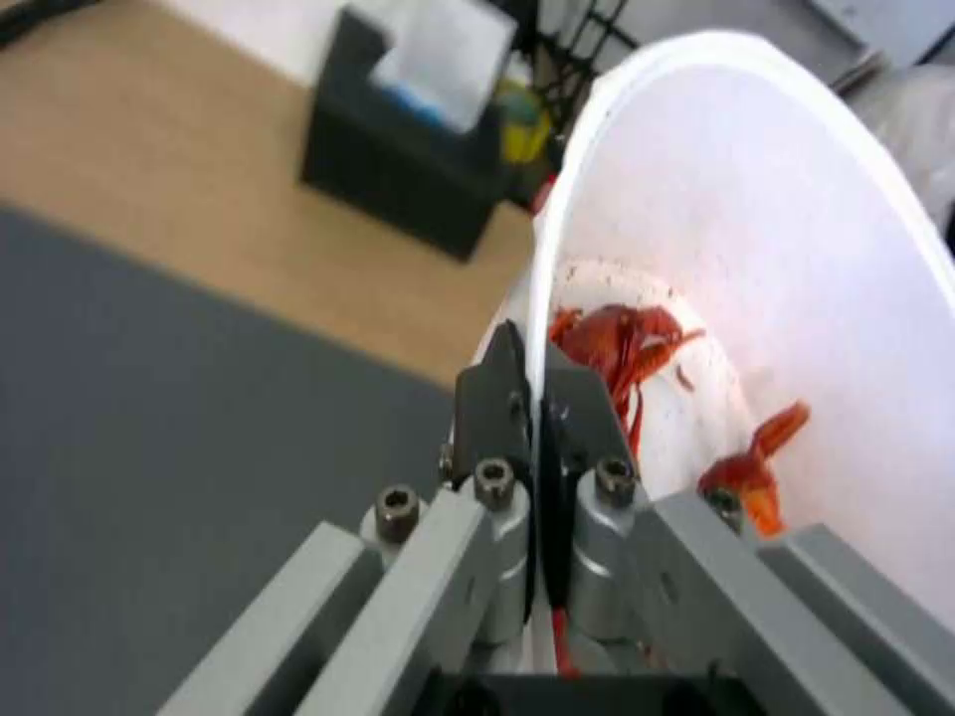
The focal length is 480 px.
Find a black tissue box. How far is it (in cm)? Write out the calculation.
Location: (429, 180)
Edge pixels: (315, 90), (503, 183)
Span in the image = √((503 − 315)² + (183 − 90)²) = 210 px
Real span ≈ 20.5 cm
Depth = focal length × real span ÷ span in the image = 480 × 20.5 ÷ 210 = 46.9 cm
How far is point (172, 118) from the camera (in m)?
0.495
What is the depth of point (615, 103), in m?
0.158
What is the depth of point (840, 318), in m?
0.217
